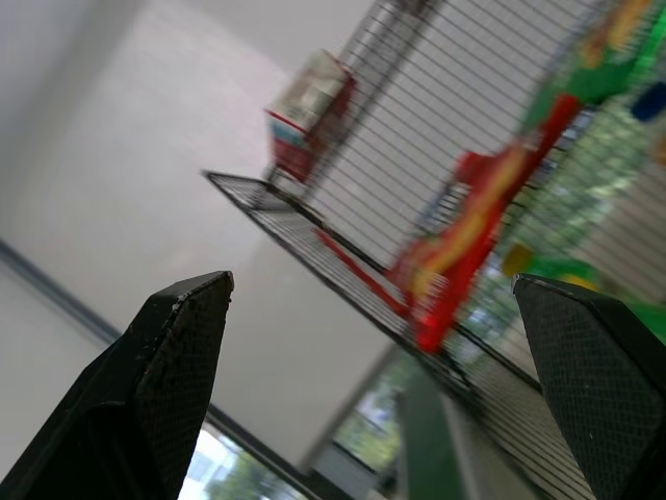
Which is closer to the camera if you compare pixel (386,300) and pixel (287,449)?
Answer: pixel (386,300)
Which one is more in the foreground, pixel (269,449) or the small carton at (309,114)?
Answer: the small carton at (309,114)
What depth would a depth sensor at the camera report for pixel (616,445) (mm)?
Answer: 66mm
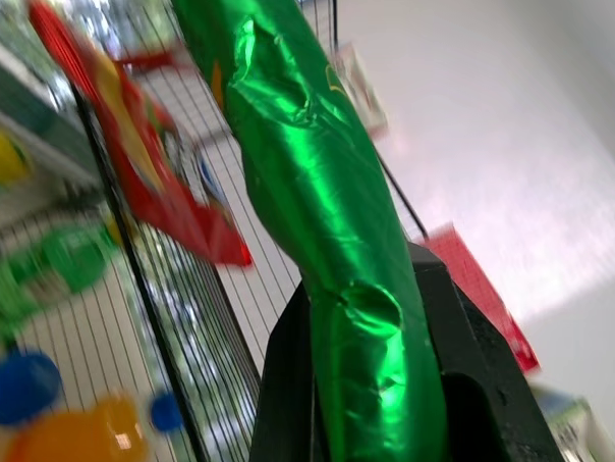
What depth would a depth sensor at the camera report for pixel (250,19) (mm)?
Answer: 59mm
